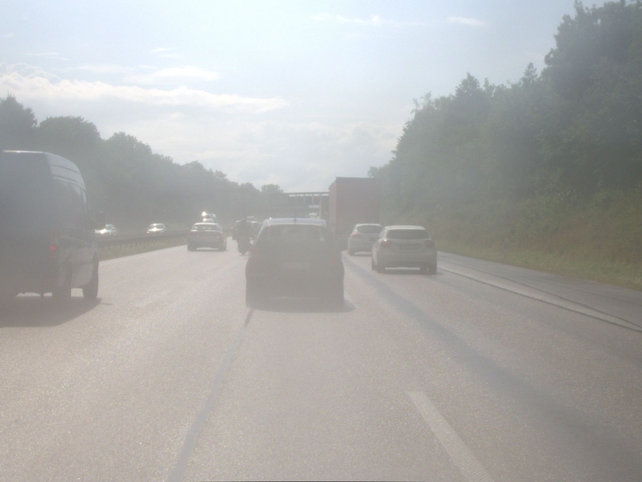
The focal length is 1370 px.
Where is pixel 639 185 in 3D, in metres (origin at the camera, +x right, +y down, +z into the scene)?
(15.21, -2.64, 65.85)

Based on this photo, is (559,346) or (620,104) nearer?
(559,346)

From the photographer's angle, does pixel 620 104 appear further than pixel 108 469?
Yes

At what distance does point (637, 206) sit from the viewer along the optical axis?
183 feet

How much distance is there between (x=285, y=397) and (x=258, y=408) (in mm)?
857

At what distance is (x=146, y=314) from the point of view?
2173 cm

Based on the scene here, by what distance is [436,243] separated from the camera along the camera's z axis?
40.1 metres

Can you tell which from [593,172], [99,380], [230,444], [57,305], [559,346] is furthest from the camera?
[593,172]

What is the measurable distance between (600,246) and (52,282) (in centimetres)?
3616

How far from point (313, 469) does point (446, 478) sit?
0.82m

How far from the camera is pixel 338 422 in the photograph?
33.8 ft

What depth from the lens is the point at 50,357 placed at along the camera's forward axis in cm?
1510

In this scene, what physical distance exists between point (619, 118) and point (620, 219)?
37.9 ft

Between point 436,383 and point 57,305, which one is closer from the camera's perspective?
point 436,383

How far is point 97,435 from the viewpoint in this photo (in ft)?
31.9

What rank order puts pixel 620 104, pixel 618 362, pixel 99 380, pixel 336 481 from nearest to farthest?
pixel 336 481
pixel 99 380
pixel 618 362
pixel 620 104

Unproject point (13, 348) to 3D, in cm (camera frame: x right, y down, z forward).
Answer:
(-365, 126, 1625)

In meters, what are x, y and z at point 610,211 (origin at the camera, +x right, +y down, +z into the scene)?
(12.65, -1.30, 60.31)

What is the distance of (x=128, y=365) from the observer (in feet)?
46.8

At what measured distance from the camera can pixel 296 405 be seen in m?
11.5

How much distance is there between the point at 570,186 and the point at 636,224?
84.2ft

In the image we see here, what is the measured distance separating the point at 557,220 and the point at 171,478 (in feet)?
197

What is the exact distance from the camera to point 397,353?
15749mm
